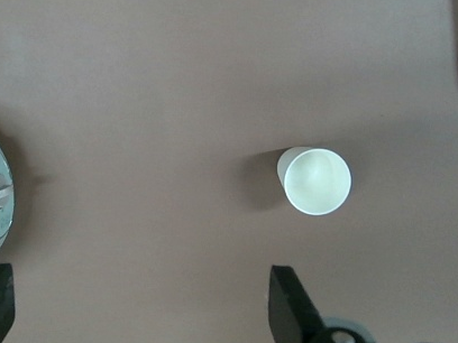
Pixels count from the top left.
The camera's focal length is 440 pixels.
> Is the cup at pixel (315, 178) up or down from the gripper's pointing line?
It's down.
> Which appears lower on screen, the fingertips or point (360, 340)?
In the frame, point (360, 340) appears lower than the fingertips.
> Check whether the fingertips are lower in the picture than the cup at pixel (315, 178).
Yep.
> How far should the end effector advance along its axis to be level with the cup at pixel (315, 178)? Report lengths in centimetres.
Roughly 37.9 cm ahead of the tips.
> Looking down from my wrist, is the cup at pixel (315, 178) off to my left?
nope
